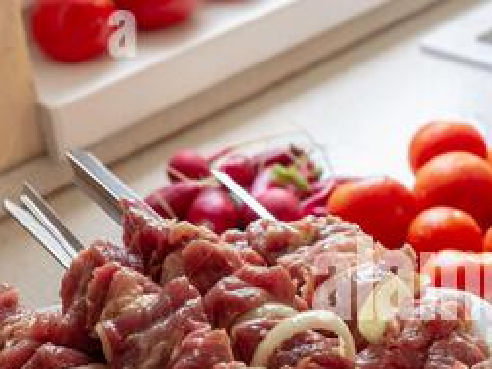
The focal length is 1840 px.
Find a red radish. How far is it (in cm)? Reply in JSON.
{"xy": [174, 198], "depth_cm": 121.2}
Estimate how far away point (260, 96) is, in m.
1.410
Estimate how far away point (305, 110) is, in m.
1.390
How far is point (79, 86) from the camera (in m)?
1.285
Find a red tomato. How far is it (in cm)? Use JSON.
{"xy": [459, 186], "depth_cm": 119.3}
